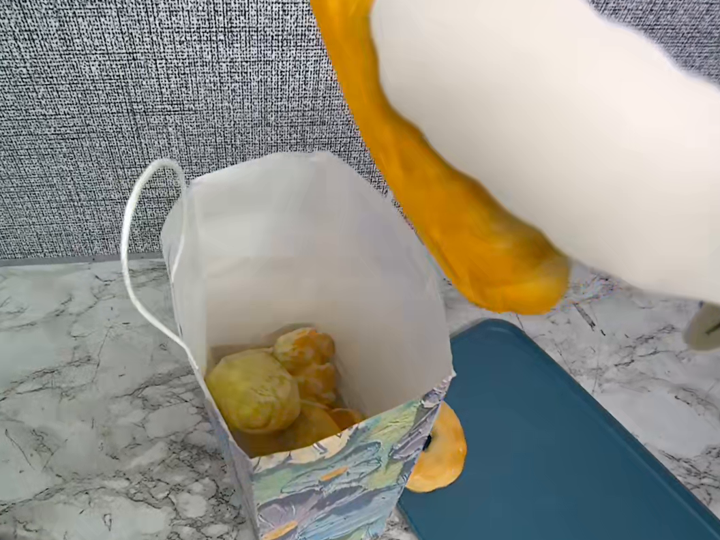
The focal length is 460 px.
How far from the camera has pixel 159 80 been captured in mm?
522

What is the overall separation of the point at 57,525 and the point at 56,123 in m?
0.42

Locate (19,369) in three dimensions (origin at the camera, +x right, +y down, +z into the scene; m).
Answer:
(-0.401, 0.108, 0.475)

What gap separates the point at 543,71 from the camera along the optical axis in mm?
90

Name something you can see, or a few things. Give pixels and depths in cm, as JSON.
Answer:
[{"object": "floral paper bag", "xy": [325, 502], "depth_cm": 28.0}]

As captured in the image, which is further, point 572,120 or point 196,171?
point 196,171

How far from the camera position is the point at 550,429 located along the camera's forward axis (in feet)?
1.74

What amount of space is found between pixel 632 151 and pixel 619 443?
21.31 inches

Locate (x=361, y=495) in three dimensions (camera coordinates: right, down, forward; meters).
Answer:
(0.001, 0.144, 0.301)

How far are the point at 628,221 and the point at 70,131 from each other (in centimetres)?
60.8

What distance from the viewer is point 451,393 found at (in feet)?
1.78

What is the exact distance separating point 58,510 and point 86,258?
0.34m

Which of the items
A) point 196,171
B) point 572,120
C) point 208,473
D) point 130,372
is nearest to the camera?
point 572,120

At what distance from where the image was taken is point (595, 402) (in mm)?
560

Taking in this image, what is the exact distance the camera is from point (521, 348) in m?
0.61

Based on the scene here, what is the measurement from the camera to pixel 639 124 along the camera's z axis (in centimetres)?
8.9

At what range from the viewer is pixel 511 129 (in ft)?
0.31

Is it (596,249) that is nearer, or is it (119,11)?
(596,249)
